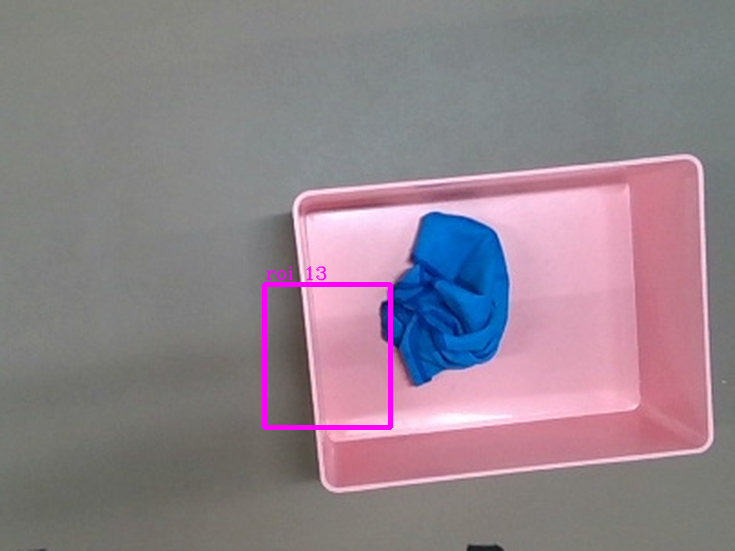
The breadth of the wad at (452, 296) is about 3.9 inches.
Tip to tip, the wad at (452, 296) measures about 6.0 inches.
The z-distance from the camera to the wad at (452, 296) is 23.1 inches.
